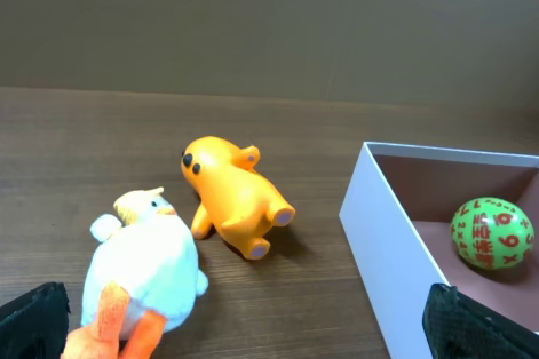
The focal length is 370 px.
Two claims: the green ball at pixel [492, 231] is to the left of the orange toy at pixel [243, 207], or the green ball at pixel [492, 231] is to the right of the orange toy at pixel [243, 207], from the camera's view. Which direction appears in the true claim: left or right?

right

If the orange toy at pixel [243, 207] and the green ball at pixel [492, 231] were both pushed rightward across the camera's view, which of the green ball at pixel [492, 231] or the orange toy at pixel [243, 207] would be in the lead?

the green ball

